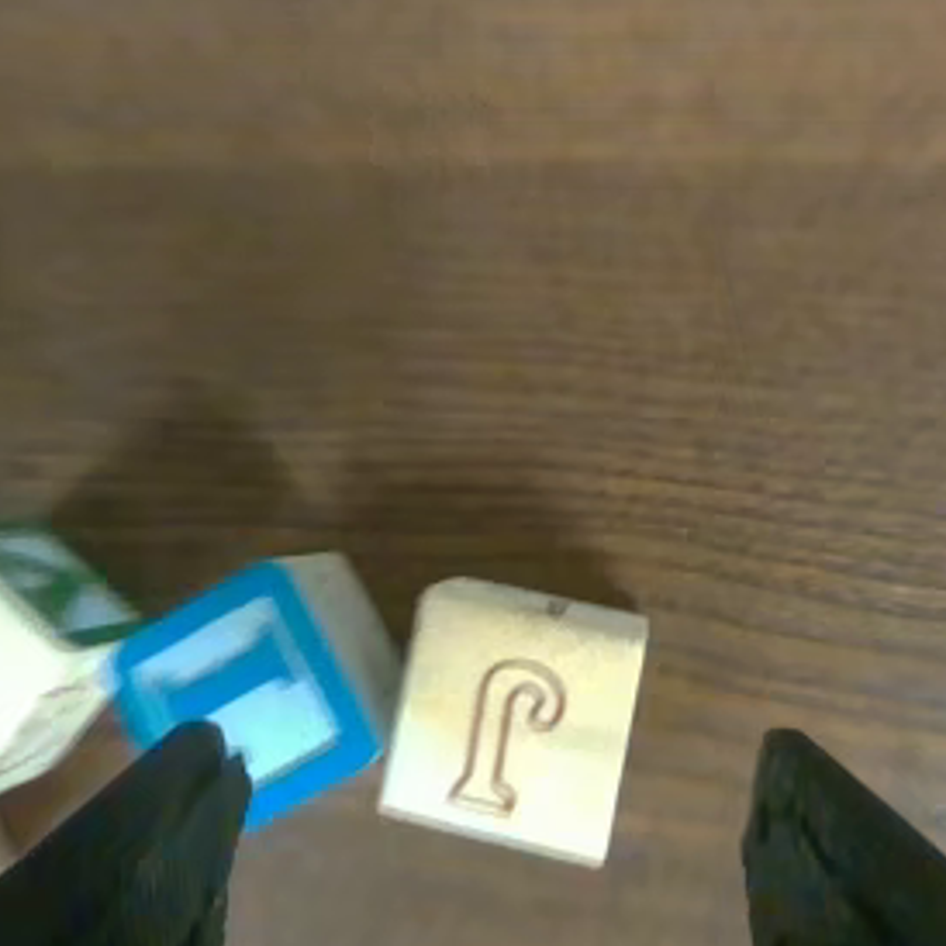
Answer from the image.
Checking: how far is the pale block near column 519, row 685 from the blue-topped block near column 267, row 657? 0.034 metres
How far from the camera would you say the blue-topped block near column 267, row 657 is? 0.152 metres
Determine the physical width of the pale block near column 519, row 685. 0.030 metres
